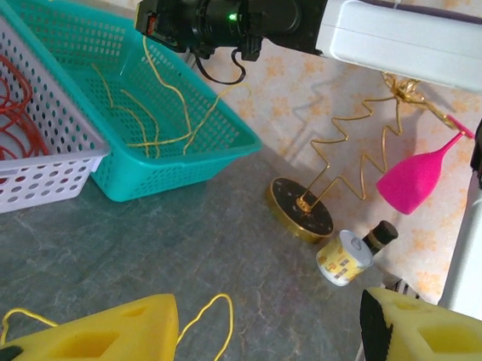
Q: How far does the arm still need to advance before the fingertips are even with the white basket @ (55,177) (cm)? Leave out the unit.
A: 22.9
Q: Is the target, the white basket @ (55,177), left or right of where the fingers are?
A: left
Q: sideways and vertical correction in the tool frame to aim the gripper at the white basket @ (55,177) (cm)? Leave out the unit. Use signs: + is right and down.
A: (-21.7, 6.8)
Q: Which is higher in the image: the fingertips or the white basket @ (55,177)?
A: the white basket @ (55,177)
